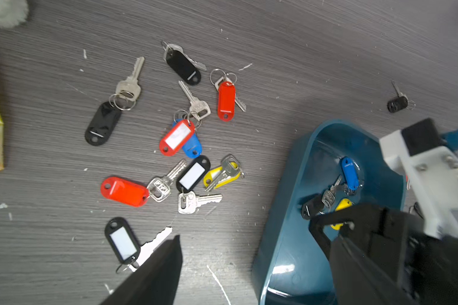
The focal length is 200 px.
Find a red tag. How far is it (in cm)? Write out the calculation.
Location: (182, 132)
Endpoints: (162, 153), (191, 122)
Size in the image = √((191 − 162)² + (153 − 122)²) = 42 px
Actual size ≈ 5.0 cm
Distance = focal length × actual size ÷ size in the image = 200 × 5.0 ÷ 42 = 23.8 cm
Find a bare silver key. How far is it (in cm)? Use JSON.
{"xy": [200, 110], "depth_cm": 25.5}
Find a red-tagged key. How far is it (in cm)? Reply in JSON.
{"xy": [120, 190], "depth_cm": 21.9}
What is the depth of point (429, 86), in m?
0.416
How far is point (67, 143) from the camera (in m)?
0.211
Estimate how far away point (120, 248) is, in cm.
21.5
